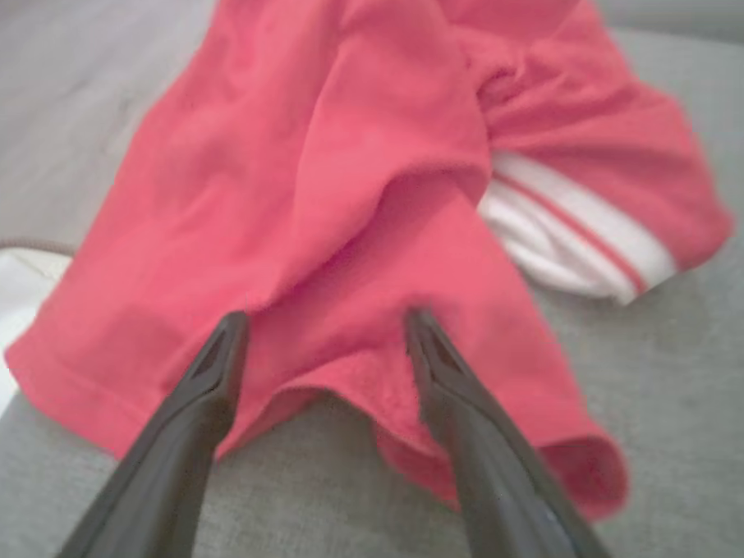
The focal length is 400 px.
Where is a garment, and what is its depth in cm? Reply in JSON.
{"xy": [388, 100], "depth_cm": 13.4}
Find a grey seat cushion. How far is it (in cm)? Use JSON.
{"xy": [709, 365], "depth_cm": 11.6}
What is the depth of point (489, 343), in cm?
10.1
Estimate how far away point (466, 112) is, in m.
0.134
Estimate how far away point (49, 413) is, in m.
0.133
